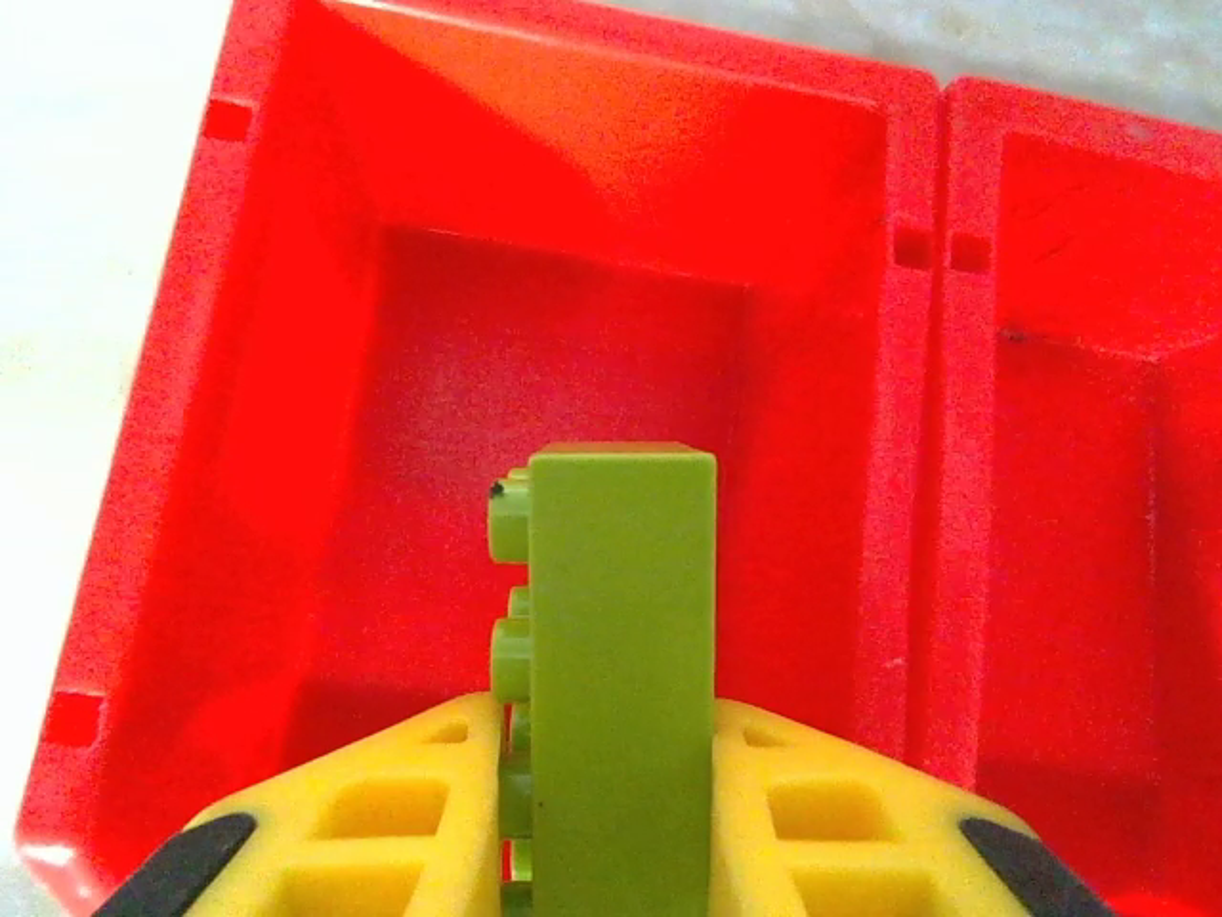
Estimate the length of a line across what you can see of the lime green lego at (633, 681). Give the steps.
Actual size ≈ 2.3 cm
Opposite edges: (493, 681), (711, 681)
Size in pixels = 711 − 493 = 218 px
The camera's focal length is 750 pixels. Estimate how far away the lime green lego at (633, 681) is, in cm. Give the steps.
Distance from the camera = focal length × actual size / size in pixels = 750 × 2.3 / 218 = 7.9 cm
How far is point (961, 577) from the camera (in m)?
0.12
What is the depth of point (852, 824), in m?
0.07
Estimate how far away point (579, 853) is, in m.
0.07
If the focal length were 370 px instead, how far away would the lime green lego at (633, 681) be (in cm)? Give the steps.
Distance from the camera = focal length × actual size / size in pixels = 370 × 2.3 / 218 = 3.9 cm
